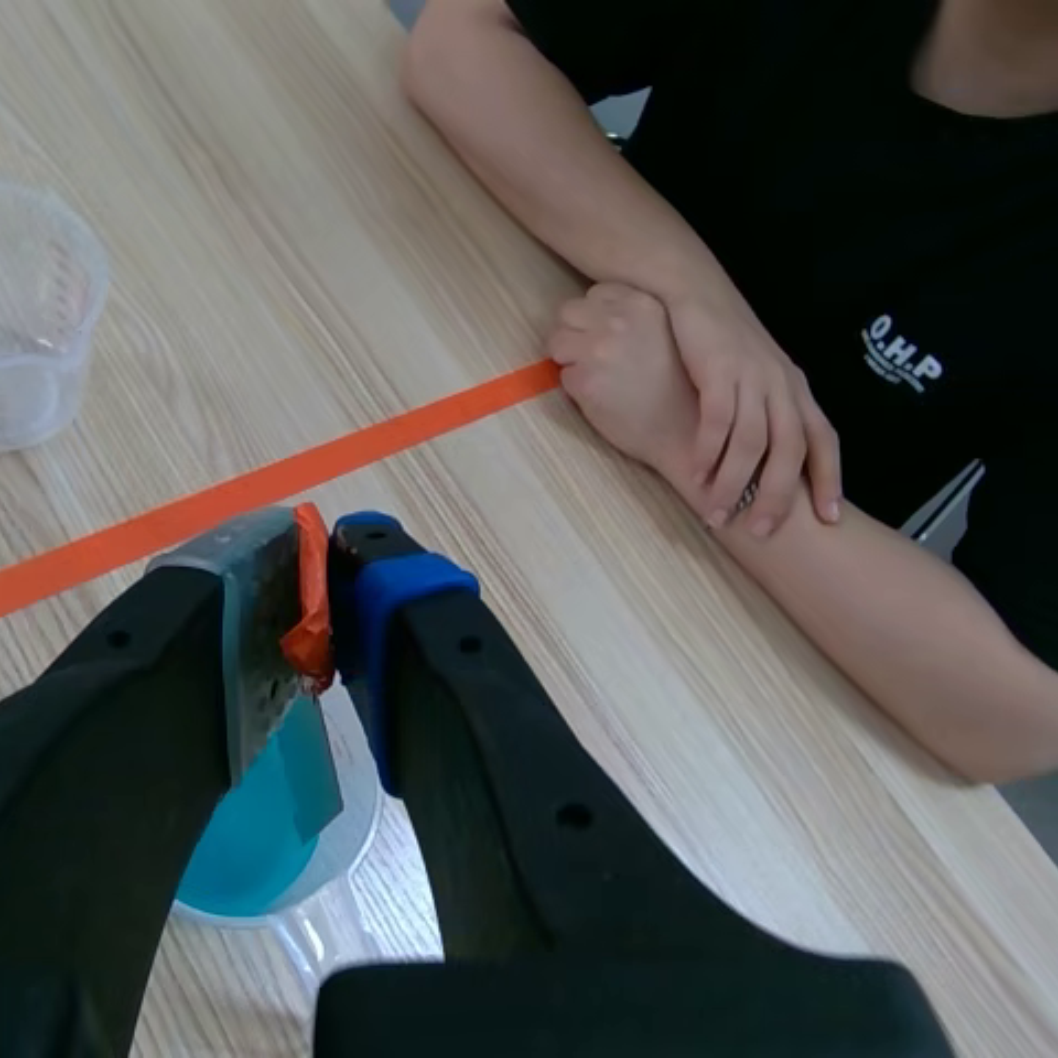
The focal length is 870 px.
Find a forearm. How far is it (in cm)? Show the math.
Position in the image: (891, 611)
Edge pixels: (862, 687), (960, 577)
Span in pixels = sqrt((960 - 862)^2 + (687 - 577)^2) = 147 px
Actual span: about 8.0 cm
Depth = focal length * actual span / span in pixels = 870 * 8.0 / 147 = 47.3 cm
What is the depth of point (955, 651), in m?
0.457
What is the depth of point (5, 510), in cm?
38.5
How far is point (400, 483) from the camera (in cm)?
46.3
